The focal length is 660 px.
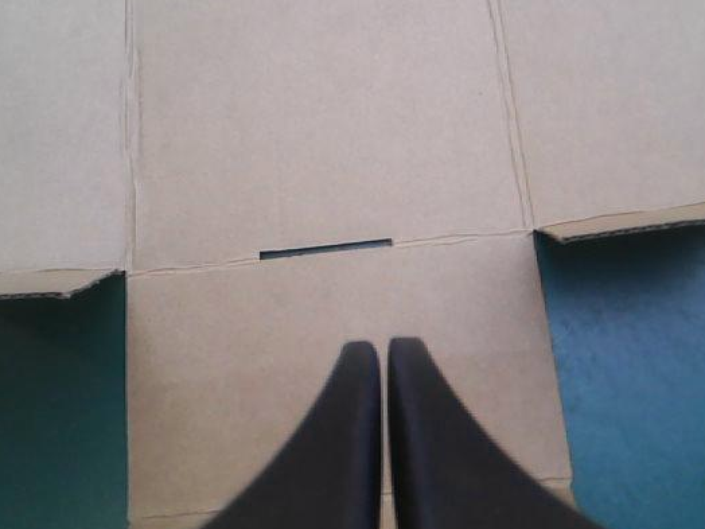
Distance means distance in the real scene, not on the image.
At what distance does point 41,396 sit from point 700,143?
0.994 feet

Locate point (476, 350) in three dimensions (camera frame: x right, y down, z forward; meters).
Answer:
(0.052, 0.036, 0.281)

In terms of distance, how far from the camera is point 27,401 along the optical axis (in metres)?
0.297

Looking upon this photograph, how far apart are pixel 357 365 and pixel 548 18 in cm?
25.0

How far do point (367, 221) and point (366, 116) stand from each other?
0.163 ft

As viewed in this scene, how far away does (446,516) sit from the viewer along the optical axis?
0.224ft

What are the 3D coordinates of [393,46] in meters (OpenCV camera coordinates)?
(0.019, -0.103, 0.306)

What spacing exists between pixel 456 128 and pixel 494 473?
0.780ft

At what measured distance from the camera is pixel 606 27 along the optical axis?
0.295 meters

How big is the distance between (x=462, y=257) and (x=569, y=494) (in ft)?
0.334

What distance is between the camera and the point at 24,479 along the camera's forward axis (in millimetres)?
293

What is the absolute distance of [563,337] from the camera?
0.277 m

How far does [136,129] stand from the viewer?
12.46 inches

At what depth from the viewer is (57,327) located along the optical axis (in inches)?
11.87

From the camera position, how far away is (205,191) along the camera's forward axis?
1.007ft

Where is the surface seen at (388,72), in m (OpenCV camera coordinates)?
(0.017, -0.090, 0.305)

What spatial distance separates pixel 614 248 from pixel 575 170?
0.038 metres

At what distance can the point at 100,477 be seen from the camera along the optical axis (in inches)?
11.39
